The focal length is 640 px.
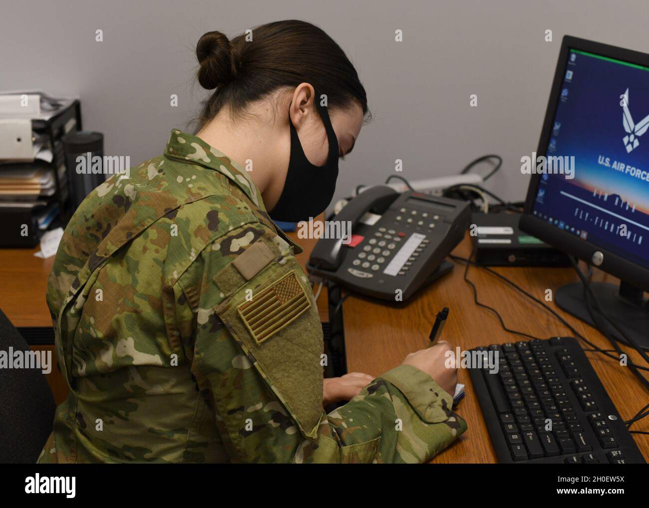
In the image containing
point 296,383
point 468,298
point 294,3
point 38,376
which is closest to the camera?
point 296,383

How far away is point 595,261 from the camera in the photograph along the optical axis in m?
1.21

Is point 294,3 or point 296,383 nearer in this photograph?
point 296,383

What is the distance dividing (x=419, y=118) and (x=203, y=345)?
111cm

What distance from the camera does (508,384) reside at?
102cm

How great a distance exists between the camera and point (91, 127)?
1.68m

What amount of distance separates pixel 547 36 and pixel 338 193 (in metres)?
0.67

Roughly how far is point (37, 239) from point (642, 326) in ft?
4.35

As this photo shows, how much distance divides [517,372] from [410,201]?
0.55m

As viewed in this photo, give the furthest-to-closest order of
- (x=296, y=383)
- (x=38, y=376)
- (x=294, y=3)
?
(x=294, y=3) → (x=38, y=376) → (x=296, y=383)

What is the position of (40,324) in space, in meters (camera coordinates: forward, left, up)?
(1.25, 0.55, -0.14)

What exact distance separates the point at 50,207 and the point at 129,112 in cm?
32

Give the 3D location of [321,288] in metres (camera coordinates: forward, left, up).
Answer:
(1.35, 0.01, -0.07)

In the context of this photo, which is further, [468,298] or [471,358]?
[468,298]

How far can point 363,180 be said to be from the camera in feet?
5.82

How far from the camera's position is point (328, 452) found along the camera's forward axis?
2.85 feet

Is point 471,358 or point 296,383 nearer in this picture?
point 296,383

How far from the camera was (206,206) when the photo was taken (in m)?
0.82

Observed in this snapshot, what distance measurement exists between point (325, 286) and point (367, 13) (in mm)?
704

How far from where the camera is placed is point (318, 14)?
1.58 metres

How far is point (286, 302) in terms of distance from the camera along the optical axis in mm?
815

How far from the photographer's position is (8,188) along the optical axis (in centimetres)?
149

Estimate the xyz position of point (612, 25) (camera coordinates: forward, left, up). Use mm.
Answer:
(1589, -716, 567)
